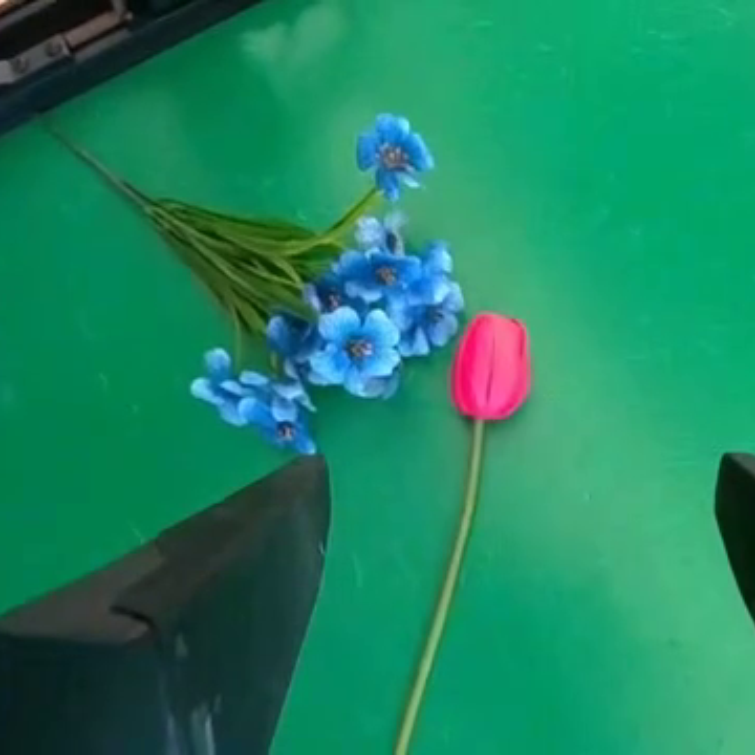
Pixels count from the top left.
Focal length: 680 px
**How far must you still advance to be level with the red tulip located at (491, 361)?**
7.2 inches

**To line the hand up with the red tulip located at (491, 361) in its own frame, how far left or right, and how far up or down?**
right by 0.2 inches; down by 1.7 inches

